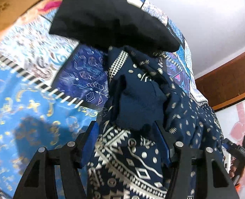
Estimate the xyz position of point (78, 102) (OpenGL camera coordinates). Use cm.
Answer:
(-6.1, -0.5, -14.1)

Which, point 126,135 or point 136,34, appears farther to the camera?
point 136,34

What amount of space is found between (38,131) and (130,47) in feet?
0.639

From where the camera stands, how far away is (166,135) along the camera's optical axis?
86 mm

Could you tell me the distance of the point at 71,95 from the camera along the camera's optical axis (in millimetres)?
137

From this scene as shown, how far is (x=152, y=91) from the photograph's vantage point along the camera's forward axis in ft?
0.520

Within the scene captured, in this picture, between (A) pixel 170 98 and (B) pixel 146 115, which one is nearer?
(B) pixel 146 115

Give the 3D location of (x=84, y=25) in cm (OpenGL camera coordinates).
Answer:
(-6.1, 11.6, -13.4)

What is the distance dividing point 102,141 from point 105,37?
0.163 metres

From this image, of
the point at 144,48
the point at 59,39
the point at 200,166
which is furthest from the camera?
the point at 144,48

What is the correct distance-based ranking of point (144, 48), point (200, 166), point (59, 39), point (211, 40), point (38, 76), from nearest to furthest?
point (200, 166)
point (38, 76)
point (59, 39)
point (144, 48)
point (211, 40)

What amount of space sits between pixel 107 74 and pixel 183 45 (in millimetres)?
659

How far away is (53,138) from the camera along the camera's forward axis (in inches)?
4.22

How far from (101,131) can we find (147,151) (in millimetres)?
72

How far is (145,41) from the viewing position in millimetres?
176

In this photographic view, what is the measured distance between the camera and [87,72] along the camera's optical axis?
6.35 inches

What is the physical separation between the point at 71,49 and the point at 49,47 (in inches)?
1.53

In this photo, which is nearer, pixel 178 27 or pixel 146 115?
pixel 146 115

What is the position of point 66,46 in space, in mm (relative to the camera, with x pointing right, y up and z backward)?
(-92, 85, -142)

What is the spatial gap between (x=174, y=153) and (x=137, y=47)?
190mm

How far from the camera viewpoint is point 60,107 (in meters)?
0.122

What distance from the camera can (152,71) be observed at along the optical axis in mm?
179

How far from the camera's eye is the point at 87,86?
15.4 cm
